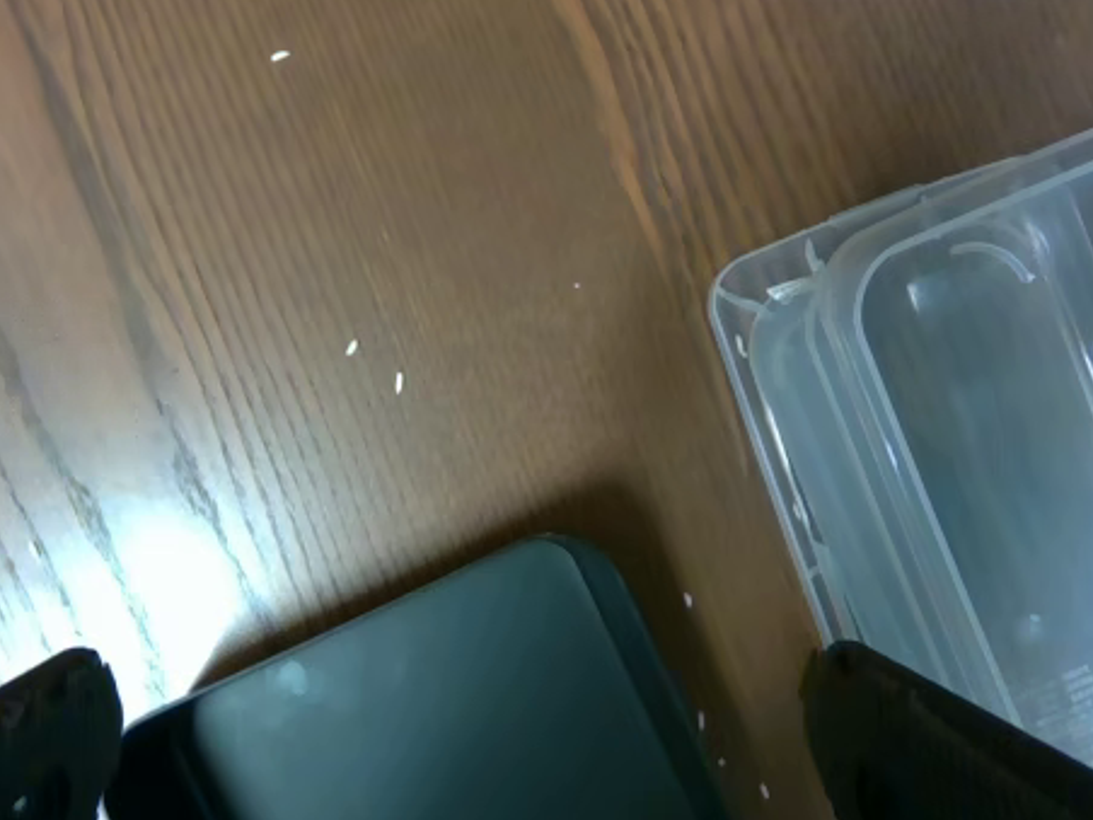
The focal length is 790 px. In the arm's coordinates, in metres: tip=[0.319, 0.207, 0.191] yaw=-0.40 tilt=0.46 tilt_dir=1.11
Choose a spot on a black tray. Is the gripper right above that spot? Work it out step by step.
Black tray: at (429, 697)
Spot straight below the gripper: (437, 502)
Offset right in the picture ≈ -0.002 m
Offset up in the picture ≈ -0.074 m
Picture right, in the arm's axes = (cos(yaw), sin(yaw)) = (cos(-0.40), sin(-0.40)) = (0.921, -0.389)
Picture up, in the arm's axes = (-sin(yaw), cos(yaw)) = (0.389, 0.921)
Move = offset right × picture right + offset up × picture up = -0.002 × (0.921, -0.389) + (-0.074) × (0.389, 0.921) = (-0.031, -0.067) m
New position = tip + move = (0.319, 0.207) + (-0.031, -0.067) = (0.288, 0.140) m
Length of the move = √((-0.031)² + (-0.067)²) = 0.074 m
Lined up (within 0.02 m)? 0.074 ≥ 0.02, so no
